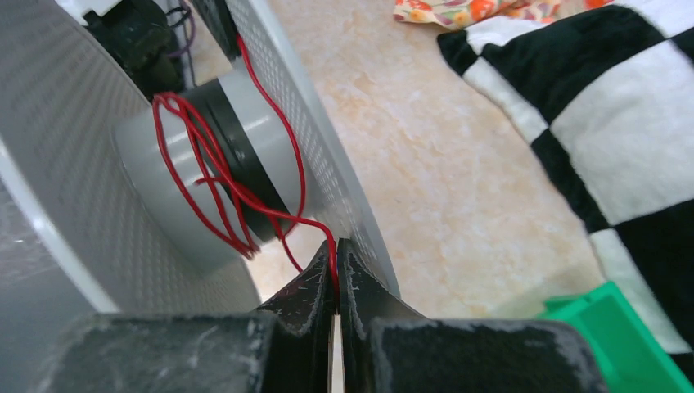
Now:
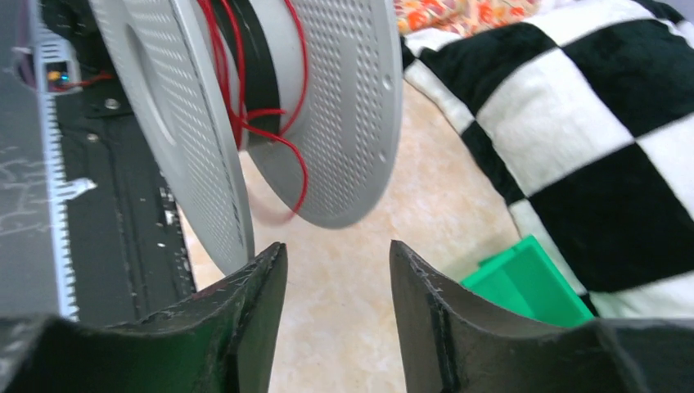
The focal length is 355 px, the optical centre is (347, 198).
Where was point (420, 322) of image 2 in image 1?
on the gripper
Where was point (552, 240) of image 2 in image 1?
[644, 281]
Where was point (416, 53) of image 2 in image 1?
[478, 50]
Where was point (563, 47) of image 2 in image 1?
[674, 37]
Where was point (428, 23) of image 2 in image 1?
[495, 10]
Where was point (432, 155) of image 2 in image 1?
[494, 170]
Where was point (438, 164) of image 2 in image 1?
[500, 182]
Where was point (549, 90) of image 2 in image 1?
[648, 99]
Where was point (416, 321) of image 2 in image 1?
on the gripper
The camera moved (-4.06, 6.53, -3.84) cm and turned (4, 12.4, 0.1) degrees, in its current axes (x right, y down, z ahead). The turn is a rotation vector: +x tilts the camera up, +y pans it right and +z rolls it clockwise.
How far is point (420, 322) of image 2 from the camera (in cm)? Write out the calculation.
Same point in image 1: it moves with the camera, so can't triangulate
Depth by eye ~ 9.1 cm
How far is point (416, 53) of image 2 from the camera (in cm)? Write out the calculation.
Same point in image 1: (478, 50)
Lens distortion: small
Without the rotation = (478, 50) rotated by (-4, -12.4, -0.1) degrees = (394, 85)
Disparity in y = 85 - 53 = 32 px
Pixels from centre = 85 - 198 = -113 px
Depth = (focal length * move down - pixels from centre * move ahead) / disparity = (355 * 6.53 - (-113) * (-3.84)) / 32 = (2318.15 - 433.92) / 32 = 1884.23 / 32 = 58.9 cm
